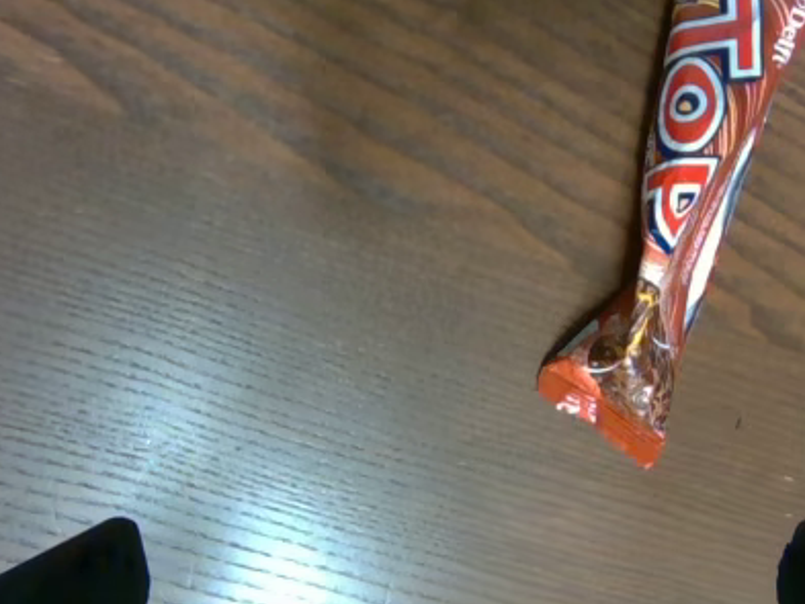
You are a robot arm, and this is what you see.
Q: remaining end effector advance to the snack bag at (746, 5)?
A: 0.167 m
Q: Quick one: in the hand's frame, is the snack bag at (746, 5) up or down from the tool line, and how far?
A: up 0.070 m
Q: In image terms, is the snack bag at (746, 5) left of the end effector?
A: no
